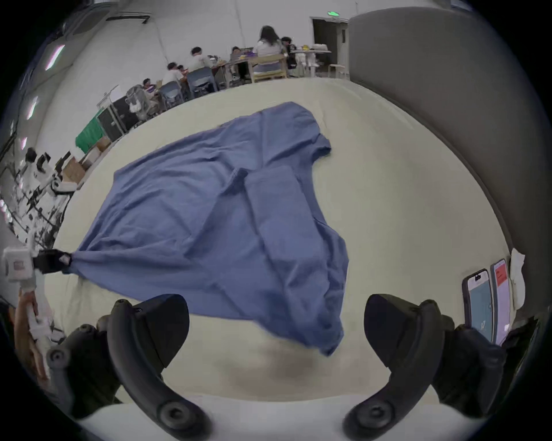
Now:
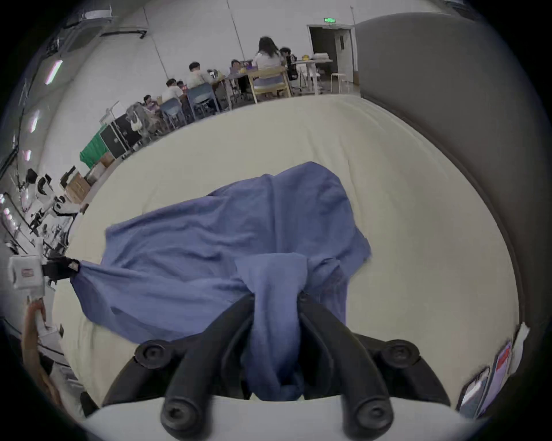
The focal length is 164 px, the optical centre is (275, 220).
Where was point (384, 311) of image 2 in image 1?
[346, 178]
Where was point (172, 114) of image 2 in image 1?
[171, 97]
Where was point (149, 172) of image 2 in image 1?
[158, 131]
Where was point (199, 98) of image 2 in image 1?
[198, 82]
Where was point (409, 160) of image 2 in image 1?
[375, 115]
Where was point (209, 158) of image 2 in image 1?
[214, 115]
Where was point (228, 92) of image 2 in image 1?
[228, 77]
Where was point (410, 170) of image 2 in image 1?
[374, 119]
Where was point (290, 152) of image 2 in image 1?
hidden
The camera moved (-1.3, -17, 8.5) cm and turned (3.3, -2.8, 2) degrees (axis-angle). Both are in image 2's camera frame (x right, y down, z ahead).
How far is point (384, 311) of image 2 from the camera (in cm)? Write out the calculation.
In image 1: (346, 178)
Lens distortion: too large to triangulate
Estimated depth: about 15.3 cm
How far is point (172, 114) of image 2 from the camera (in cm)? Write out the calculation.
In image 1: (171, 97)
Lens distortion: too large to triangulate
Estimated depth: about 234.6 cm
